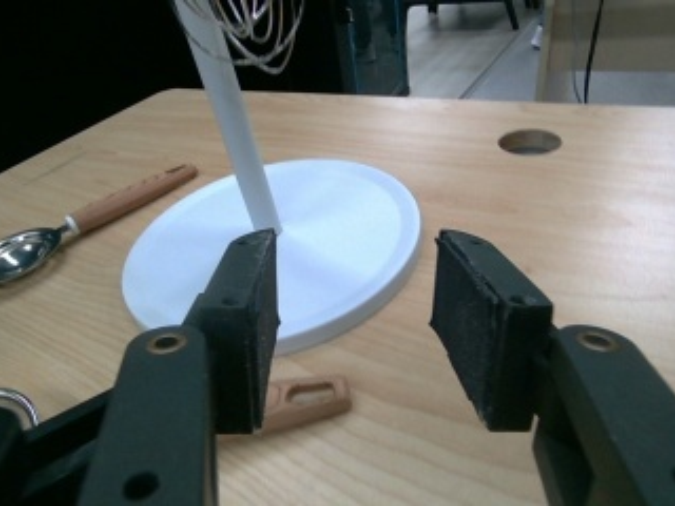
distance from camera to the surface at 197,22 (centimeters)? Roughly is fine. I'd say 23 cm.
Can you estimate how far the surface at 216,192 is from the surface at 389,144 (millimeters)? Close to 165 mm.
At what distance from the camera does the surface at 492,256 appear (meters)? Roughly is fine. Maybe 0.09 m.
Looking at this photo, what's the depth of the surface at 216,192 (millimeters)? That's 382 mm.
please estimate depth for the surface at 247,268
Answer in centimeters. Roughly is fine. Looks like 9 cm.
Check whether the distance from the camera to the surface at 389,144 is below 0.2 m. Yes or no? No.
